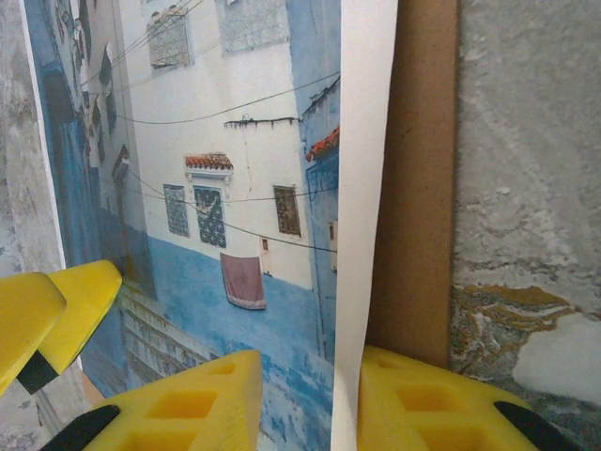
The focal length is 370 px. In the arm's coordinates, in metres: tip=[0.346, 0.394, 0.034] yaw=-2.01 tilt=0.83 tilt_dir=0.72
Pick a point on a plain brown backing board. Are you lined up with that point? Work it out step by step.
Plain brown backing board: pixel (409, 307)
Spot straight below the gripper: (332, 350)
Gap right in the image ~ 0.022 m
Gap up in the image ~ 0.017 m
Image right, in the arm's axes = (cos(yaw), sin(yaw)) = (cos(-2.01), sin(-2.01)) = (-0.425, -0.905)
Image up, in the arm's axes = (-sin(yaw), cos(yaw)) = (0.905, -0.425)
Move = gap right * image right + gap up * image up = 0.022 * (-0.425, -0.905) + 0.017 * (0.905, -0.425) = (0.006, -0.027) m
Target = tip + move = (0.346, 0.394) + (0.006, -0.027) = (0.352, 0.367) m
Distance to move = sqrt(0.006**2 + (-0.027)**2) = 0.028 m
Lined up (within 0.02 m)? 0.028 >= 0.02, so no
